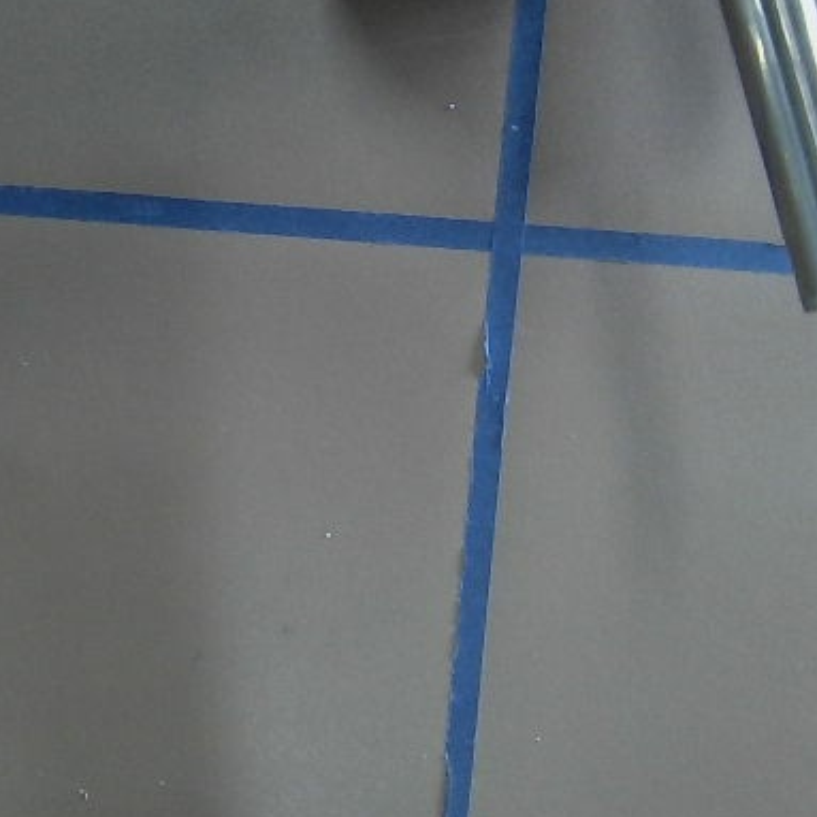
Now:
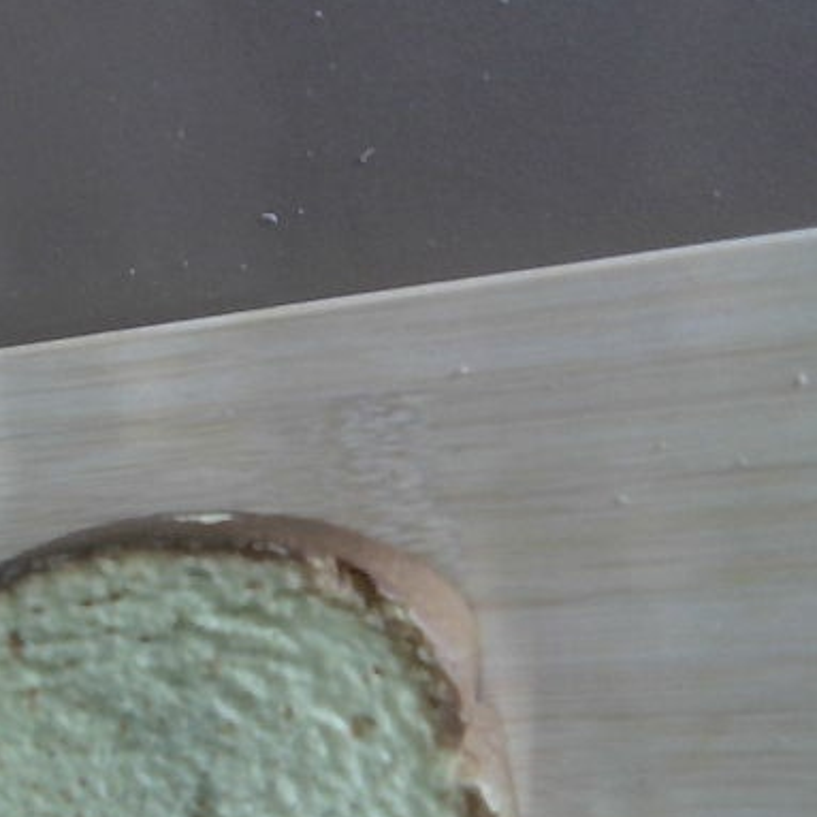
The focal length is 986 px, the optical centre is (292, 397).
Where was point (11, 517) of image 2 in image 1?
out of view
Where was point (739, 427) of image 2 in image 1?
out of view
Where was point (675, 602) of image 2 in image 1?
out of view
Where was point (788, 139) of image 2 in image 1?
out of view
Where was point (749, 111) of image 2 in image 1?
out of view
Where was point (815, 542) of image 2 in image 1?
out of view
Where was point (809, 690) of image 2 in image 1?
out of view
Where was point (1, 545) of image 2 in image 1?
out of view
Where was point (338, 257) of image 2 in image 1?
out of view
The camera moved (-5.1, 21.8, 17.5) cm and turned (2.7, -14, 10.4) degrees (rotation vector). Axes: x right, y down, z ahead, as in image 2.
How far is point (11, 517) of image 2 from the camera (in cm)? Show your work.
Match in image 1: out of view, so can't triangulate
Depth by eye ≈ 18.5 cm
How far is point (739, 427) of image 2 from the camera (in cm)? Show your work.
Match in image 1: out of view, so can't triangulate
Depth by eye ≈ 15.3 cm
